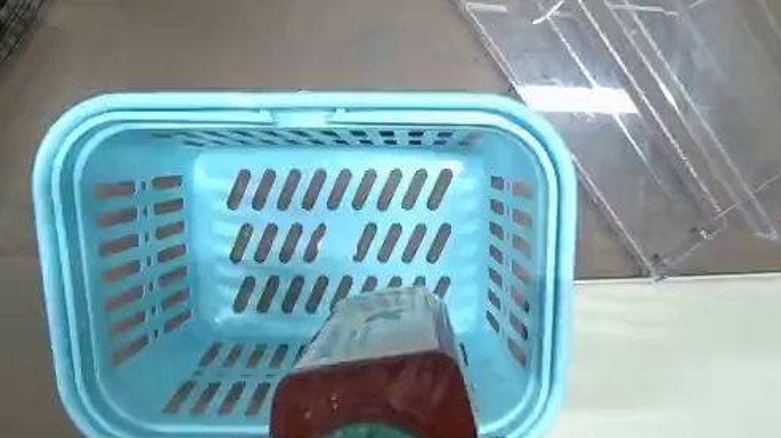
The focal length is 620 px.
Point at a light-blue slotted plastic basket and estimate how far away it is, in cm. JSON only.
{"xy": [209, 222], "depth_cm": 54.1}
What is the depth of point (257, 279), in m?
0.552
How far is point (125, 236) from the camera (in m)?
0.430
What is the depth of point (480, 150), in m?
0.523
